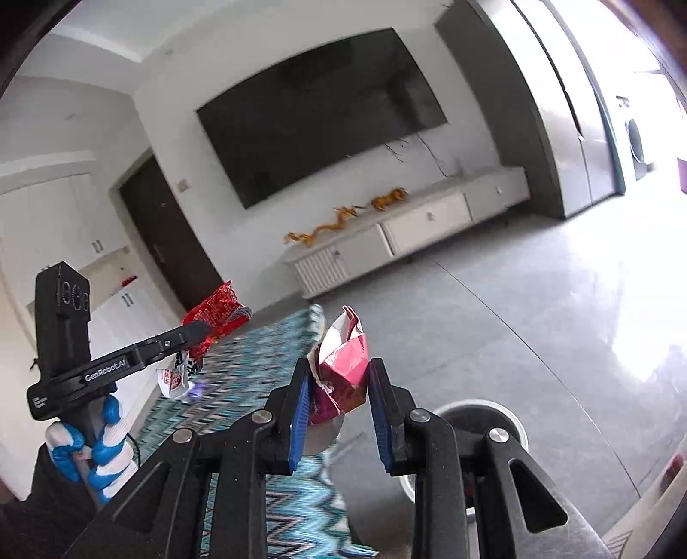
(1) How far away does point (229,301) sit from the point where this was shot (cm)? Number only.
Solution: 20
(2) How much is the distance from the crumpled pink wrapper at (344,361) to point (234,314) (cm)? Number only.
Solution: 13
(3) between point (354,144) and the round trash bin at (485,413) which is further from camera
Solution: point (354,144)
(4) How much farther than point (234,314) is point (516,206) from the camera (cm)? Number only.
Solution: 146
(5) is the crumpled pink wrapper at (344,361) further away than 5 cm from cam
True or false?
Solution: True.
